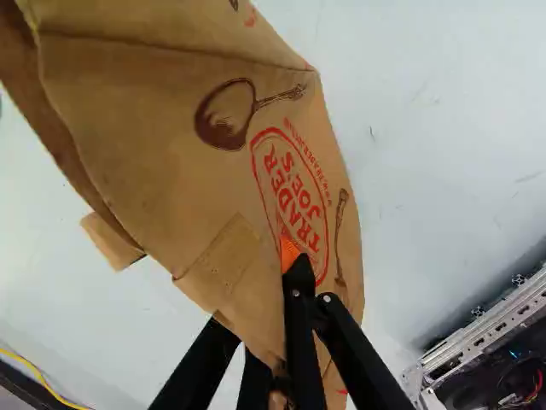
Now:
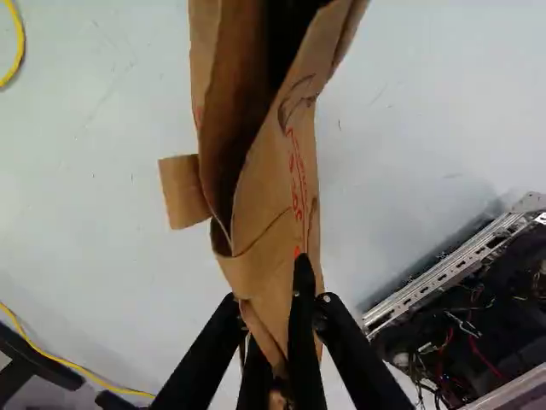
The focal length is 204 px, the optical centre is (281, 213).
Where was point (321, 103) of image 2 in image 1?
[346, 108]
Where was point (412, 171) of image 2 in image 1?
[473, 178]
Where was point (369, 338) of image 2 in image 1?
[433, 388]
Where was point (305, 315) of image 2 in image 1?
on the gripper
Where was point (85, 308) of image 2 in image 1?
[105, 360]
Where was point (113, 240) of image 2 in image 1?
[122, 290]
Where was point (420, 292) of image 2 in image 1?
[495, 330]
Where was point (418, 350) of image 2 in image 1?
[499, 403]
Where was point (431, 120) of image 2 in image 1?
[495, 111]
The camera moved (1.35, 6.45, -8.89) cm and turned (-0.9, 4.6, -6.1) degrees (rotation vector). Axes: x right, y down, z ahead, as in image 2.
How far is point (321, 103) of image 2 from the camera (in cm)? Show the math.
In image 1: (346, 108)
Lens distortion: small
Corrected for the turn = (346, 108) rotated by (0.9, -4.6, 6.1) degrees = (340, 113)
Disparity in x = 340 - 321 = 19 px
Pixels from centre = 340 - 281 = 59 px
Depth = (focal length * move right - pixels from centre * move ahead) / disparity = (204 * 1.35 - 59 * (-8.89)) / 19 = (275.4 - (-524.51)) / 19 = 799.91 / 19 = 42.1 cm
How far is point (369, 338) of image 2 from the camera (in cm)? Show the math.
In image 1: (433, 388)
Lens distortion: too large to triangulate
Depth ~ 53.2 cm
